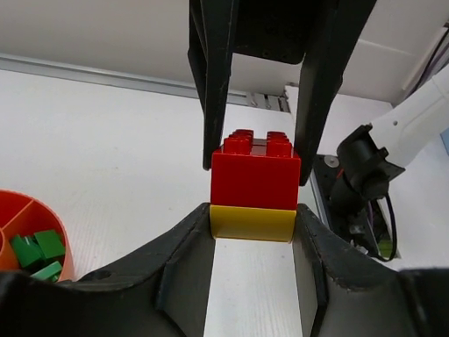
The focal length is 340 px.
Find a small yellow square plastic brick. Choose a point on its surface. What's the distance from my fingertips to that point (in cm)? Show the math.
Where the fingertips would meet: at (252, 210), depth ≈ 14.9 cm
Small yellow square plastic brick: at (231, 221), depth ≈ 12.8 cm
Ahead = object depth - fingertip depth = 12.8 - 14.9 = -2.1 cm
Right of the fingertips ≈ -0.7 cm
Down from the fingertips ≈ 0.2 cm
Distance = √(ahead² + right² + down²) = √((-2.1)² + (-0.7)² + 0.2²) = 2.2 cm
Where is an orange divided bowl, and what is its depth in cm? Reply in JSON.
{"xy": [10, 212], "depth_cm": 33.8}
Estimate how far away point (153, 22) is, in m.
0.611
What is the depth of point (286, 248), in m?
0.498
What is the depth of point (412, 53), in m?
0.741
